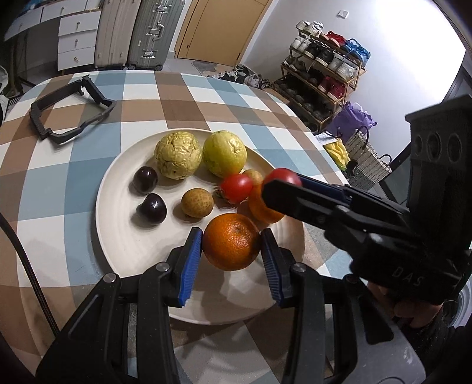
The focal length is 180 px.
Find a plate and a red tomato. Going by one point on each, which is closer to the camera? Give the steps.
Plate: at (223, 297), depth ~ 14.8 cm
Red tomato: at (236, 187), depth ~ 20.5 cm
Comparison: 14.8 < 20.5
Closer to the camera: plate
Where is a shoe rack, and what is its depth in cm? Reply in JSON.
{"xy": [351, 84], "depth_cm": 127.3}
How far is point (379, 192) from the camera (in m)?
1.904
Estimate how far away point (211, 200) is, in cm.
18.3
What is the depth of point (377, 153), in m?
1.423
